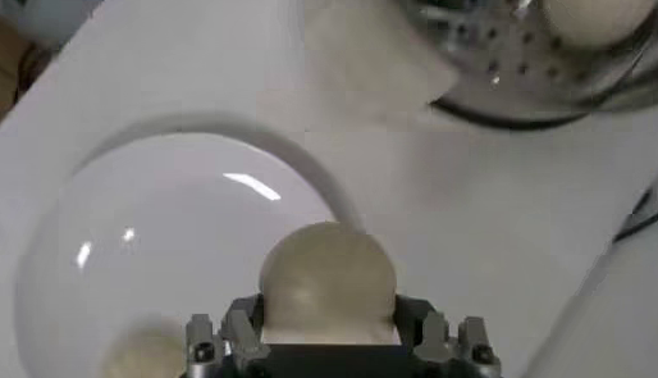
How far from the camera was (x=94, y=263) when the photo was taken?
39.1cm

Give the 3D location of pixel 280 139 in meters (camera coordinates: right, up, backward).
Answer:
(-0.050, 0.051, -0.431)

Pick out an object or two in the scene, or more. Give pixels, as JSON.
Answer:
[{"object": "held bun", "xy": [327, 278]}]

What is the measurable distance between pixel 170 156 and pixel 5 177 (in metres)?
0.16

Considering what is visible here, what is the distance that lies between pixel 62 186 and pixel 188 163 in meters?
0.12

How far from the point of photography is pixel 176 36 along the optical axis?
407mm

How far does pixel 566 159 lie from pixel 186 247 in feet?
1.45

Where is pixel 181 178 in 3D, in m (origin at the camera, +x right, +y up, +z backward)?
(-0.143, 0.010, -0.399)

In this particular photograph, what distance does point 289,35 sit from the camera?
43.0 centimetres

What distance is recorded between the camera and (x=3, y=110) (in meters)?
1.01

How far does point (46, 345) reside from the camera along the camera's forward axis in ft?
1.23

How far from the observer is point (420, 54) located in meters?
0.24

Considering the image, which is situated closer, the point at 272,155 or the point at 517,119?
the point at 517,119

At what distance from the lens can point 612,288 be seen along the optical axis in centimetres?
48.6

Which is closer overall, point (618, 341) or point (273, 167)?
point (273, 167)

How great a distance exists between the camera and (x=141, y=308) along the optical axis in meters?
0.40

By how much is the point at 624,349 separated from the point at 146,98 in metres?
0.55
